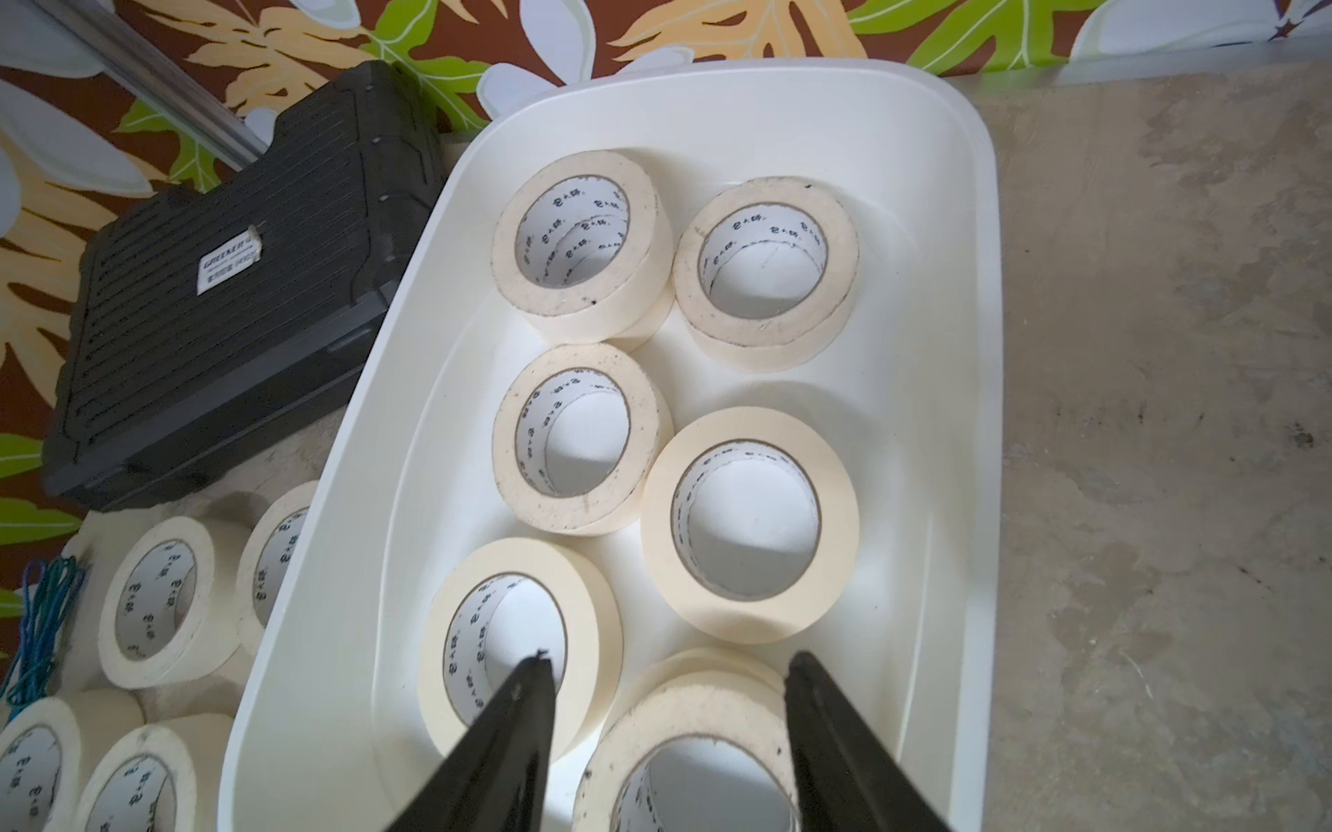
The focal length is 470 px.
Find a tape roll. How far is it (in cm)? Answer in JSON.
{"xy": [788, 587], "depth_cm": 23.5}
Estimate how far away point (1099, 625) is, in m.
0.229
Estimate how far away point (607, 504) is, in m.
0.272
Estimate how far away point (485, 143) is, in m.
0.324
